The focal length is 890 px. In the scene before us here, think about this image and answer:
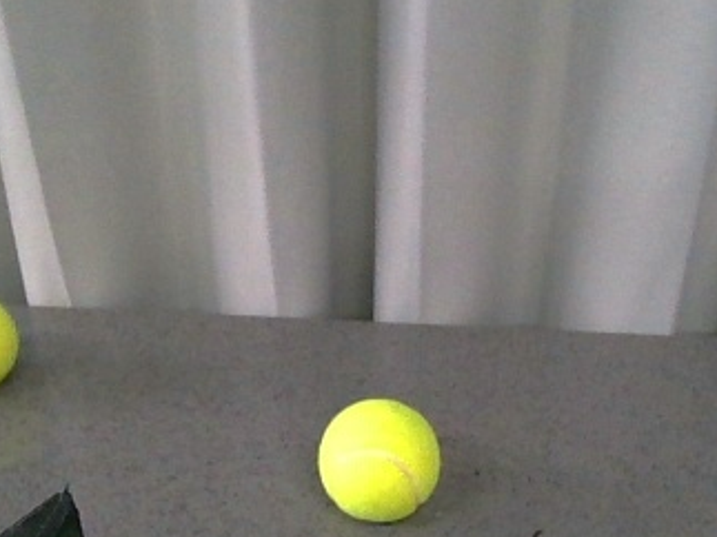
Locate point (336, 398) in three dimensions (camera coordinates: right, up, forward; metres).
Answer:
(-0.015, -0.090, 0.605)

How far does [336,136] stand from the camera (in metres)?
0.659

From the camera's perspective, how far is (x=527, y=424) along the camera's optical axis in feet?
1.900

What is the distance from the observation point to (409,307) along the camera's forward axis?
2.269 ft

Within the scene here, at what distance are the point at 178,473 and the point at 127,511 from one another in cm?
4.2

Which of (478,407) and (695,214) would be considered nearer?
(478,407)

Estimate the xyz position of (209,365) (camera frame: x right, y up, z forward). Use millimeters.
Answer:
(-108, -71, 644)

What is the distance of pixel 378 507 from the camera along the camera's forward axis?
47.0cm

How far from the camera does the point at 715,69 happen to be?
0.585 m

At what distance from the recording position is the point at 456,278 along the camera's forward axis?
686 millimetres

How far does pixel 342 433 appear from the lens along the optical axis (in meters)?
0.477

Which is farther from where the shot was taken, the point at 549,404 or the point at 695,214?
the point at 695,214

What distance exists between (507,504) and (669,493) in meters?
0.099

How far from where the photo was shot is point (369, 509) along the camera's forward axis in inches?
18.55

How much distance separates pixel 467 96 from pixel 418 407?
215 mm

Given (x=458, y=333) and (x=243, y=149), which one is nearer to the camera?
(x=243, y=149)

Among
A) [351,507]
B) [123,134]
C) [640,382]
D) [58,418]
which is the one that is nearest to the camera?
[351,507]

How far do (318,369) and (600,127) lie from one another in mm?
264

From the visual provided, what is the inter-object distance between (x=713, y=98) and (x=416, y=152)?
0.202m

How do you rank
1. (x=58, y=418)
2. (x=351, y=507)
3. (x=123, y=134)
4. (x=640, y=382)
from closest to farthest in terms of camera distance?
(x=351, y=507) → (x=58, y=418) → (x=640, y=382) → (x=123, y=134)

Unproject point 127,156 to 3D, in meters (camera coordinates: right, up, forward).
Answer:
(-0.174, 0.084, 0.677)

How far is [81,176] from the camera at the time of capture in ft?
2.185

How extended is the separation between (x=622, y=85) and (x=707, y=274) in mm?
180
